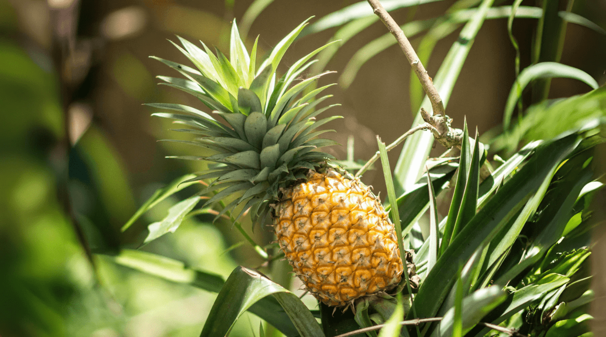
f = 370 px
Question: Please estimate the real-world length of the pineapple near <286, 168>, taking its longest visible dimension. No need to be exact. Use a full sentence.
Answer: The longest measurement of the pineapple near <286, 168> is around 32cm.

Question: Can the hand, opened 10cm, get around the pineapple crown?
Answer: no

Question: The pineapple near <286, 168> is how far from the pineapple crown near <251, 121>? No need to be exact. Use a full sentence.
Answer: The pineapple crown near <251, 121> and the pineapple near <286, 168> are 6cm apart.

Question: How far into the scene is the pineapple crown, counting from the camera? No need to be exact. Use a full sentence.
Answer: The camera is separated from the pineapple crown by 37cm.

